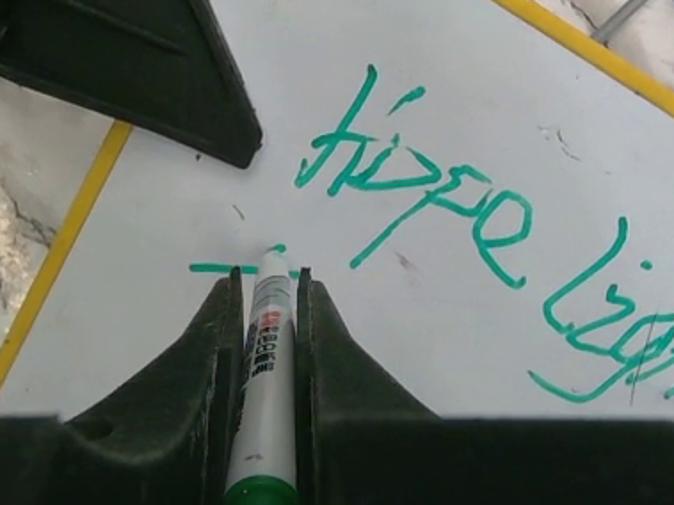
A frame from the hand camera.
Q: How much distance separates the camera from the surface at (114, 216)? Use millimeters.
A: Maybe 203 mm.
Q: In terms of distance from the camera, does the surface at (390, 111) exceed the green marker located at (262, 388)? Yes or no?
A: yes
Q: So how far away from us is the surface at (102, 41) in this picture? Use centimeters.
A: 17.5 cm from the camera.
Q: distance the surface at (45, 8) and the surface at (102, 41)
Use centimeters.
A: ~1.6 cm
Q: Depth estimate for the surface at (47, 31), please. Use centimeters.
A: Approximately 17.2 cm.
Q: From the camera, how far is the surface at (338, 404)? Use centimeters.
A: Estimated at 8.8 cm.
